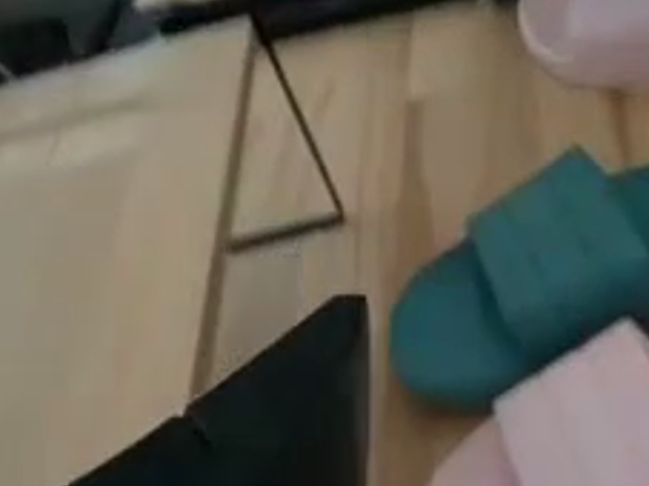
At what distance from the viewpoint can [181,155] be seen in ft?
1.399

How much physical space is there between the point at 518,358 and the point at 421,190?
17.2 centimetres

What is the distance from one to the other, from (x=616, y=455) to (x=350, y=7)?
19.08 inches

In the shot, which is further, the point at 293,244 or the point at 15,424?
the point at 293,244

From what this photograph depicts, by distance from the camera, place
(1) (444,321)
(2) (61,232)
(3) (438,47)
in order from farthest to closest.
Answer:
1. (3) (438,47)
2. (1) (444,321)
3. (2) (61,232)

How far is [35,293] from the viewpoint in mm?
394

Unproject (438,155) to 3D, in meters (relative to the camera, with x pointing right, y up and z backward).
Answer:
(0.075, 0.057, -0.594)

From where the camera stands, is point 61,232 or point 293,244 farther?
point 293,244

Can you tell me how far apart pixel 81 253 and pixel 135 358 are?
0.239 ft

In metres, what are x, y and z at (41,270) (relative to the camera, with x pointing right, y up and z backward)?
(-0.116, -0.010, -0.403)

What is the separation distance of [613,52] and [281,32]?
299 mm

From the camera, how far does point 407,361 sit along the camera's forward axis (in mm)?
453

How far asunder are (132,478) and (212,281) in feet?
0.994

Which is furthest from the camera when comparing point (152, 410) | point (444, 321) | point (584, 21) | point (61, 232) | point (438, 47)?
point (438, 47)

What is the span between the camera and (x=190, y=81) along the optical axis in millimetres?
473

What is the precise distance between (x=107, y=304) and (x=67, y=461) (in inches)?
2.73

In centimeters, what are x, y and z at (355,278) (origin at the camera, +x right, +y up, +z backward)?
(2.0, -2.0, -54.3)

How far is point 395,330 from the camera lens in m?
0.469

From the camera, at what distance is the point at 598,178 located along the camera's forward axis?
443mm

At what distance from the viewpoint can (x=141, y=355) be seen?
1.144 feet

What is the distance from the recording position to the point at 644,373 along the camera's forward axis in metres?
0.359

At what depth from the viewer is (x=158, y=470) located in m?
0.068
